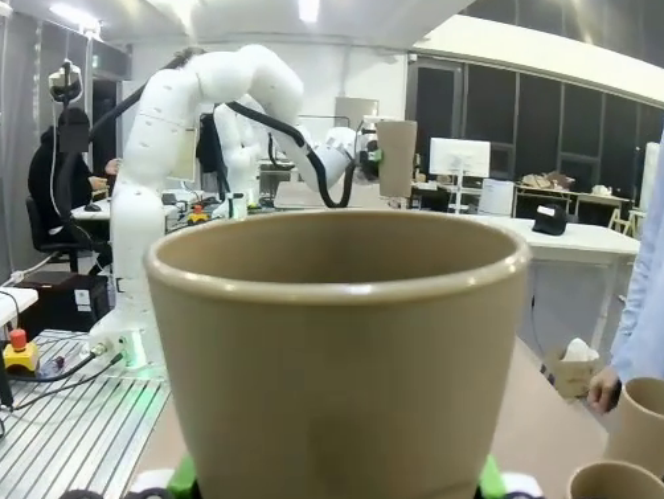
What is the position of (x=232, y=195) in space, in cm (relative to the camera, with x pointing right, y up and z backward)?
(-52.6, 29.1, -246.3)

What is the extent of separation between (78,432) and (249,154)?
1.98m

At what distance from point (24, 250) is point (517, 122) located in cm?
609.3

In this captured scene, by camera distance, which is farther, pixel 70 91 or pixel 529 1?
pixel 529 1

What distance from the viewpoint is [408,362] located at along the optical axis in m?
0.07

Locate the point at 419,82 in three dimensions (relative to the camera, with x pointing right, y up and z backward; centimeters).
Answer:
(114.6, 215.2, -580.1)

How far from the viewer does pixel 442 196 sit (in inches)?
201.26

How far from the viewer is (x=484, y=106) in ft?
19.14

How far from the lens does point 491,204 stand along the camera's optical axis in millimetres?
4717

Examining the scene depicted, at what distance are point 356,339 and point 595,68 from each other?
6.86 m

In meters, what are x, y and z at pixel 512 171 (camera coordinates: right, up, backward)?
(2.425, 1.066, -6.009)

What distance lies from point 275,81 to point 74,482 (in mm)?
932

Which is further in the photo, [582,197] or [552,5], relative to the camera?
[582,197]

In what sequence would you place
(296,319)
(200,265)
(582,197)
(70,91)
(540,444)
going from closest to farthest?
1. (296,319)
2. (200,265)
3. (540,444)
4. (70,91)
5. (582,197)

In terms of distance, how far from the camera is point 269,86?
3.511 feet

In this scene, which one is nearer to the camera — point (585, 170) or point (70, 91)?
point (70, 91)

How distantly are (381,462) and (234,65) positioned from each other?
39.48 inches

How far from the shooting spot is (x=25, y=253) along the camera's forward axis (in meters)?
4.13

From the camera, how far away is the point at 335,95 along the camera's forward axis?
5856 mm

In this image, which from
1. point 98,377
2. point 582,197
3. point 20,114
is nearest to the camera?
point 98,377

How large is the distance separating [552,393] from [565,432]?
0.11m

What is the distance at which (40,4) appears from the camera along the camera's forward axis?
11.126 feet

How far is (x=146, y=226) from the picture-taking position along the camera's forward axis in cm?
86.4
